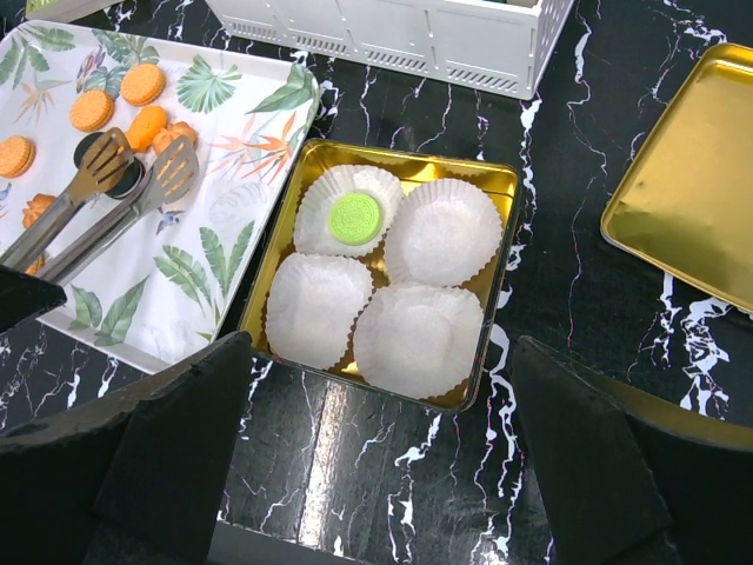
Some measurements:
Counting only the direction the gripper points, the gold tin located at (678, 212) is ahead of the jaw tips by 0.168 meters.
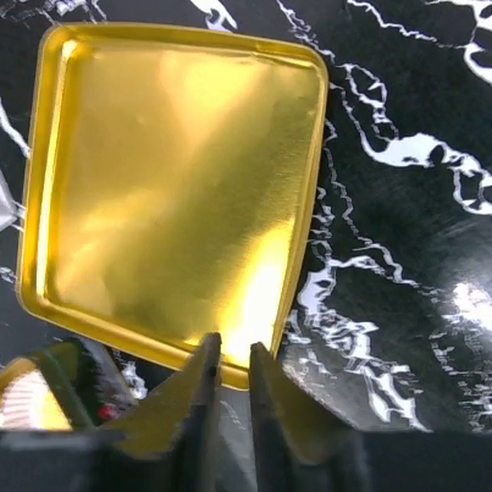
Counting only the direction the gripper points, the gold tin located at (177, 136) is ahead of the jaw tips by 0.123 meters.
